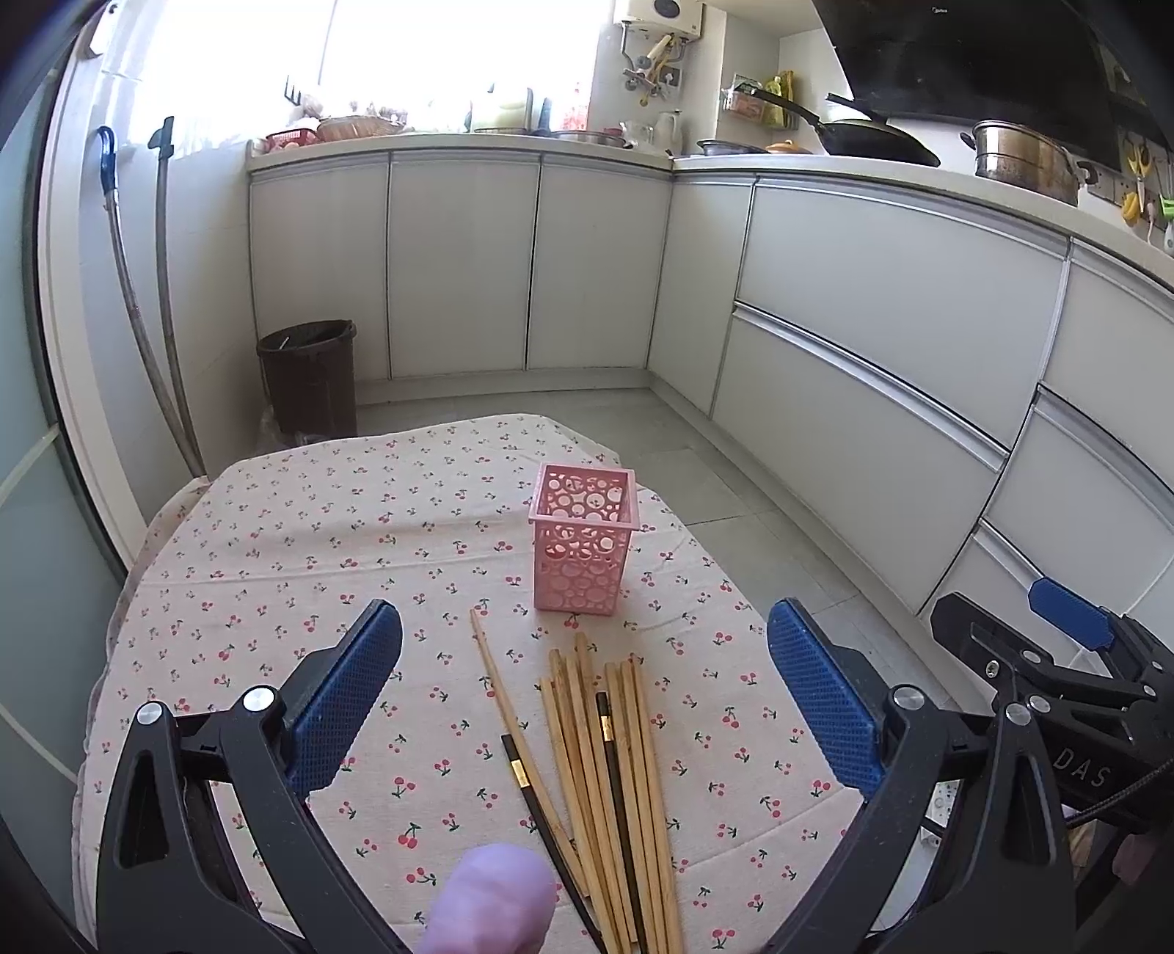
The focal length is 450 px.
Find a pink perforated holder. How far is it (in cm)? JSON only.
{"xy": [581, 541], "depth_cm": 32.4}
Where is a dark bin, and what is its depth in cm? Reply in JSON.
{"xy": [310, 379], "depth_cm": 85.2}
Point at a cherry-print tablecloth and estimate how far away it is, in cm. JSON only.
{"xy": [293, 527], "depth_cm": 39.7}
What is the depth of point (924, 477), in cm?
57.9
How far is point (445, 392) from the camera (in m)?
1.294
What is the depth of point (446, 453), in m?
0.545
